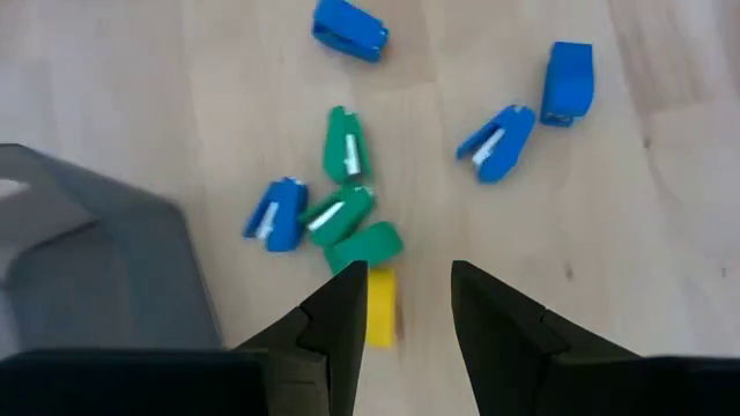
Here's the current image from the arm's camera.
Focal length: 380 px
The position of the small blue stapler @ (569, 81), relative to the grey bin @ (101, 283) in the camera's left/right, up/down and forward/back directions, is 256 mm right, 105 mm up and 43 mm back.
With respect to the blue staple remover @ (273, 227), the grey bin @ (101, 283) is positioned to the left in the frame.
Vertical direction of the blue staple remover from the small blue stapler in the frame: down
